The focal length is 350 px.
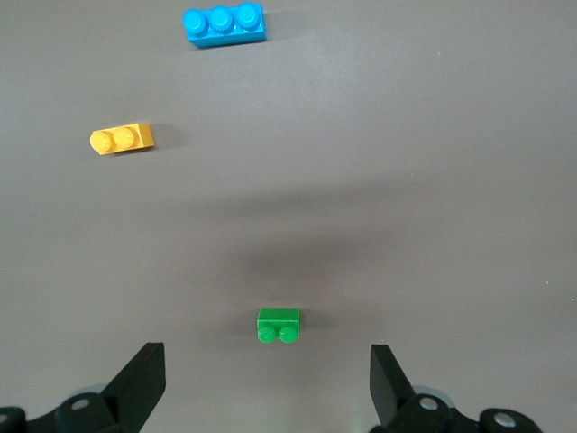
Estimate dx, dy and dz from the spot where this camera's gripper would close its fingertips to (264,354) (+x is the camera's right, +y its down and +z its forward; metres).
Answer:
(-0.034, 0.162, 0.417)

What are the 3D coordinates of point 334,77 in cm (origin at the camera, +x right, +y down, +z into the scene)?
(5.6, -18.8, 45.6)

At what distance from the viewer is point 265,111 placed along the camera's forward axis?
1.543ft

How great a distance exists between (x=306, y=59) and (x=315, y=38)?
0.028 metres

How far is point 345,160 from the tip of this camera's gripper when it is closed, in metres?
0.364

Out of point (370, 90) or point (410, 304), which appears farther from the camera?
point (410, 304)

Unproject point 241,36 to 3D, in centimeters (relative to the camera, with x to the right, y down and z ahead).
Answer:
(-6.1, -22.5, 42.6)

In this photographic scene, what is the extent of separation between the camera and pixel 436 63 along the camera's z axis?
1.472ft

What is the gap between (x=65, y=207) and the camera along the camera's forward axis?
514 mm

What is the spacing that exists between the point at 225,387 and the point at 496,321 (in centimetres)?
46.3

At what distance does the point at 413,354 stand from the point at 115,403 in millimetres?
555

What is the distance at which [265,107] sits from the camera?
0.469 m

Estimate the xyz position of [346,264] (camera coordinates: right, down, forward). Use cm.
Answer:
(8.4, 6.7, 53.2)

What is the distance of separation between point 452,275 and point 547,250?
0.144 metres

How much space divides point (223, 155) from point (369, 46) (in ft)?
0.786

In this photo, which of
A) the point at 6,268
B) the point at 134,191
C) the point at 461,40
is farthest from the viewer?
the point at 6,268

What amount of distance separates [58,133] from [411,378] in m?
0.666

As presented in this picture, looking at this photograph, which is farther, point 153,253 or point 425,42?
point 153,253

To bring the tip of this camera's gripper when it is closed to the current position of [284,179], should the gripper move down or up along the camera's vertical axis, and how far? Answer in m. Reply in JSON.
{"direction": "up", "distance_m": 0.120}

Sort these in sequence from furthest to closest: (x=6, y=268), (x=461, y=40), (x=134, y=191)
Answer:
(x=6, y=268) > (x=134, y=191) > (x=461, y=40)

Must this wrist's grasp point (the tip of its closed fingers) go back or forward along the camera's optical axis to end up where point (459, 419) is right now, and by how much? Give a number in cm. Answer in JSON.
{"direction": "back", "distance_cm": 5.9}

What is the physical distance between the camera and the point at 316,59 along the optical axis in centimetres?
45.0

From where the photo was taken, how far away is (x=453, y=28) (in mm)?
436

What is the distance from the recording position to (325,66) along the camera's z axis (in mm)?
453

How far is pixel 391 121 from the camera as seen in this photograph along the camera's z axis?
18.54 inches

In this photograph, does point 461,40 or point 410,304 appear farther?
point 410,304

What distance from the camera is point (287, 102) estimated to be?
46.7 cm
